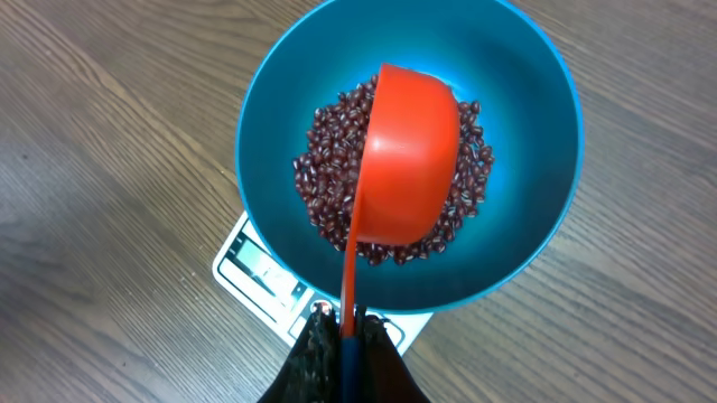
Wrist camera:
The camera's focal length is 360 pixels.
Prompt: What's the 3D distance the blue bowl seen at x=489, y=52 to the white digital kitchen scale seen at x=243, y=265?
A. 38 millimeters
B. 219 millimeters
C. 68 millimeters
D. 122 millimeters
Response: B.

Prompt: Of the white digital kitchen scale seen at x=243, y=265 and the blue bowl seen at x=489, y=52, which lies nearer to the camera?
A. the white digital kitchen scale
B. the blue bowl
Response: B.

